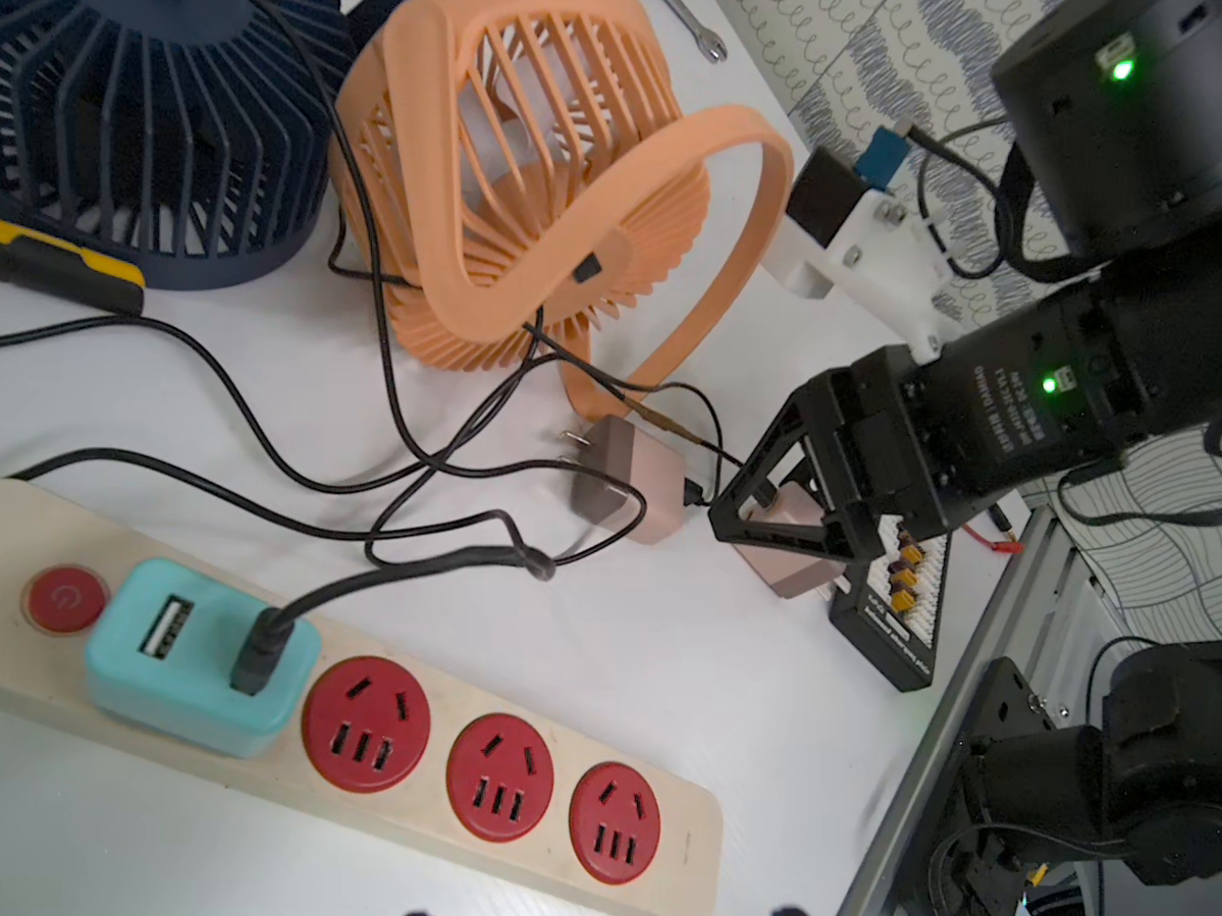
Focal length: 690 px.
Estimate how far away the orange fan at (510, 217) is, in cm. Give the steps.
Physical size ≈ 12.8 cm
Edge pixels: (397, 336), (663, 56)
Size in pixels = √((663 - 397)² + (336 - 56)²) = 386 px
Distance from the camera = focal length · physical size / size in pixels = 690 · 12.8 / 386 = 22.9 cm
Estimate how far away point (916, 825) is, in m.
0.360
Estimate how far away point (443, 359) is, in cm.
27.8
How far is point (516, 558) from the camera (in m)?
0.274
